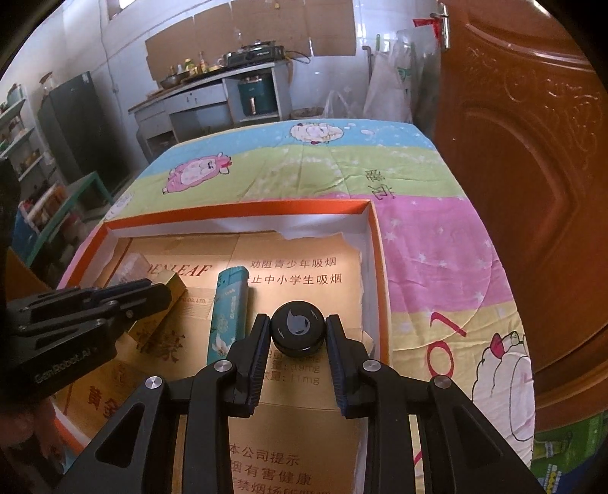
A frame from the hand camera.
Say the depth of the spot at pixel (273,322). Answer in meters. about 0.119 meters
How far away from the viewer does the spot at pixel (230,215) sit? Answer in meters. about 0.188 meters
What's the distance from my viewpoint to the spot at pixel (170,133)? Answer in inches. about 56.6 inches
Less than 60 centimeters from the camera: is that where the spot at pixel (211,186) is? yes
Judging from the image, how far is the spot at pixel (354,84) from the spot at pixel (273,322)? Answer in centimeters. about 188.4 centimeters
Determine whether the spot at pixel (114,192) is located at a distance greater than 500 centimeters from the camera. no
